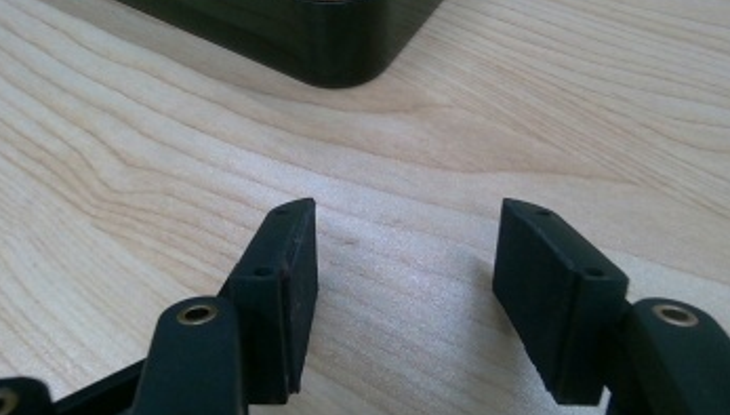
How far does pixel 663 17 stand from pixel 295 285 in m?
0.165

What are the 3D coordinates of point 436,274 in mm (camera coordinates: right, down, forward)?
(17, 16, 111)

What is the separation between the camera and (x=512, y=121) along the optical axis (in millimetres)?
136

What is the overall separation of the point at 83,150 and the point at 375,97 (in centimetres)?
8.6

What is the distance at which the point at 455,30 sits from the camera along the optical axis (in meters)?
0.157

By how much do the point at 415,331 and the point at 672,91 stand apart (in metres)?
0.113

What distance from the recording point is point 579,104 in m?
0.139

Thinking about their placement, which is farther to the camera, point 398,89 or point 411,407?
point 398,89

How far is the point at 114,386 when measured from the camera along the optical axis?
0.201 ft

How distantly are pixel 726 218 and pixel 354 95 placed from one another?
0.107 metres

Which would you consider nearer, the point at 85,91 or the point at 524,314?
the point at 524,314

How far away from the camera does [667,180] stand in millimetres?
125

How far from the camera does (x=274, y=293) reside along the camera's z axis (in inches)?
2.64

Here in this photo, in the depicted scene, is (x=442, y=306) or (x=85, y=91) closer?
(x=442, y=306)

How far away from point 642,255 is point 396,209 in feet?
0.205

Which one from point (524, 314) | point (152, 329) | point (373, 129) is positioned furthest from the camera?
point (373, 129)

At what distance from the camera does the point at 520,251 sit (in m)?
0.085

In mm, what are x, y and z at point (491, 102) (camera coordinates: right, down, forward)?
(38, -32, 140)

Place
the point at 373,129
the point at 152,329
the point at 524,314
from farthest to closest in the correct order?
the point at 373,129 > the point at 152,329 > the point at 524,314

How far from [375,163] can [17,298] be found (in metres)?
0.094

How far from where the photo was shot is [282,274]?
0.229 ft

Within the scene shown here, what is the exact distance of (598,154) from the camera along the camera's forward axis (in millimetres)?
129

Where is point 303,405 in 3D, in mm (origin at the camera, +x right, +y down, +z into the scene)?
(-13, 42, 95)
